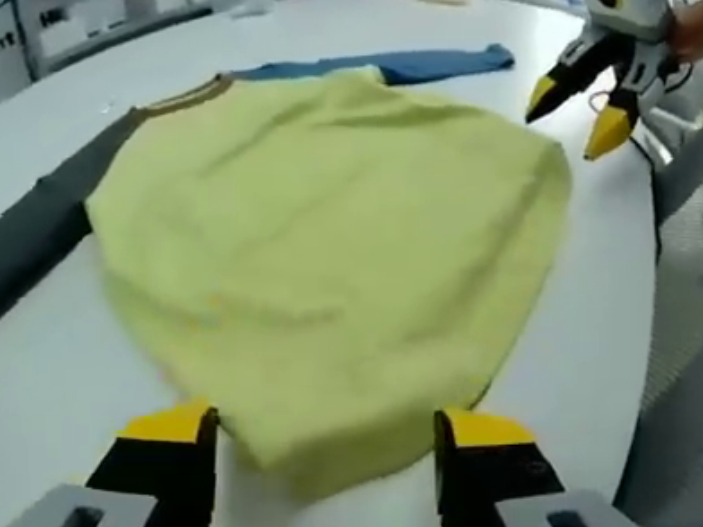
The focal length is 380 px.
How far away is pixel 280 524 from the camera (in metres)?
0.108

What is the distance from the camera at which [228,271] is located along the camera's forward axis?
18.5 centimetres

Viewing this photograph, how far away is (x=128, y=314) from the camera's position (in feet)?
0.547

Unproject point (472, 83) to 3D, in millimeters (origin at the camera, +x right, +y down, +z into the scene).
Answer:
(150, -215, 408)

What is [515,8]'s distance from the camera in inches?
46.67

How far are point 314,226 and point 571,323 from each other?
14.8cm

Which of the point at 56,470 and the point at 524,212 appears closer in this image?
the point at 56,470

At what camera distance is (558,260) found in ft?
0.653

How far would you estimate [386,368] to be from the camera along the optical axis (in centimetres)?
14.4

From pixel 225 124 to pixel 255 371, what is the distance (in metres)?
0.250

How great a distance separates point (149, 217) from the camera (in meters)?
0.213

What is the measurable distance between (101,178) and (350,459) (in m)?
0.284

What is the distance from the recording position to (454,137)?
0.959ft

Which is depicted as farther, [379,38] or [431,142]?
[379,38]

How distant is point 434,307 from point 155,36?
1043 millimetres

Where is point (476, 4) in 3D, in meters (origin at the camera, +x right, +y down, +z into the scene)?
(0.472, -0.927, 1.095)

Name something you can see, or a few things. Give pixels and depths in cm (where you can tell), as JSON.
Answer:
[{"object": "white tabletop", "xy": [15, 406]}, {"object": "garment", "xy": [329, 271], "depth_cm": 18.5}]

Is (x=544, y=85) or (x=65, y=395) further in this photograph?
(x=544, y=85)
